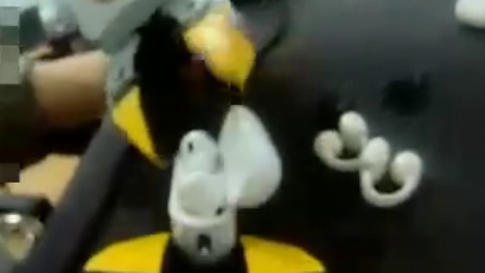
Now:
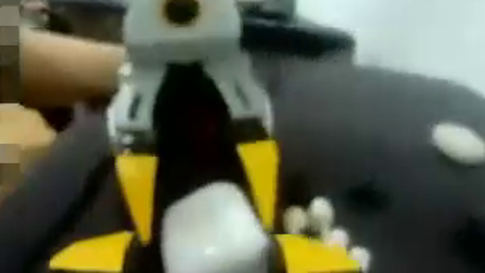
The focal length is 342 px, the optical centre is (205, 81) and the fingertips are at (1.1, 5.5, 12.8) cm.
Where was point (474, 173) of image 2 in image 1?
out of view
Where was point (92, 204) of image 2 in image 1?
[124, 196]
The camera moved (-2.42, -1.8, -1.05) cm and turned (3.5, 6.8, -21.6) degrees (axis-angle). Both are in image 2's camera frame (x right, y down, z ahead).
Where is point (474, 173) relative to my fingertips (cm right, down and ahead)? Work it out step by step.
Match in image 1: out of view, so can't triangulate
Estimated depth ≈ 23.0 cm
Right of the camera ≈ 24.4 cm
Down from the camera ≈ 8.4 cm
Offset = (right, down, depth) − fingertips = (24.4, 8.4, 23.0) − (1.1, 5.5, 12.8) = (23.3, 2.9, 10.2) cm
If I closed now, would that point be between the fingertips? no
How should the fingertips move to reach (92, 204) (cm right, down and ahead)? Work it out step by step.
Match in image 1: (124, 196)
Lens distortion: large, but it has little effect on this depth
Without the rotation = (124, 196) rotated by (-3.5, -6.8, 21.6) degrees = (35, 176)
Parallax in x = 35 − 92 = -57 px
Pixels from centre = 35 − 205 = -170 px
Depth = (focal length × move right − pixels from centre × move ahead) / parallax = (342 × (-2.42) − (-170) × (-1.05)) / (-57) = (-827.64 − 178.5) / (-57) = -1006.14 / (-57) = 17.7 cm
Right of the camera ≈ -6.4 cm
Down from the camera ≈ 7.0 cm
Offset = (right, down, depth) − fingertips = (-6.4, 7.0, 17.7) − (1.1, 5.5, 12.8) = (-7.5, 1.5, 4.9) cm
If I closed now, would that point be between the fingertips? no
